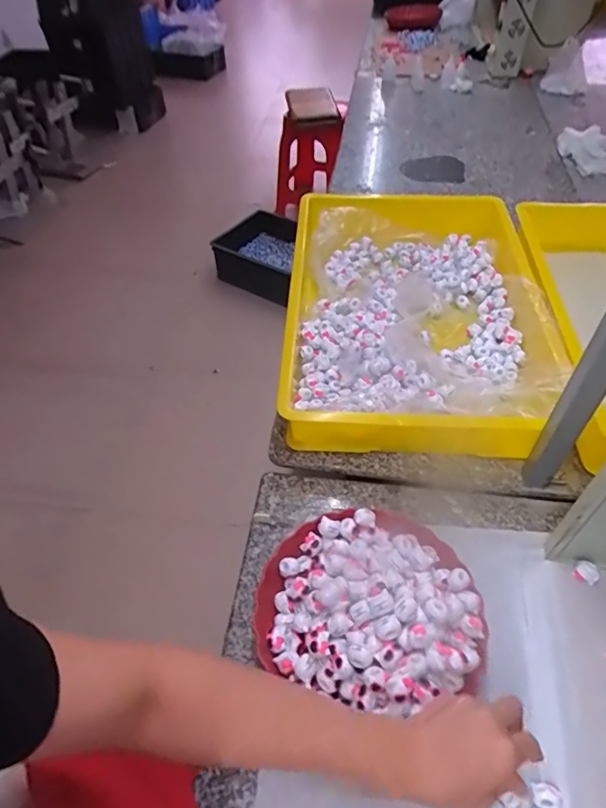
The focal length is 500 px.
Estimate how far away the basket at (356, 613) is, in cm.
55.7
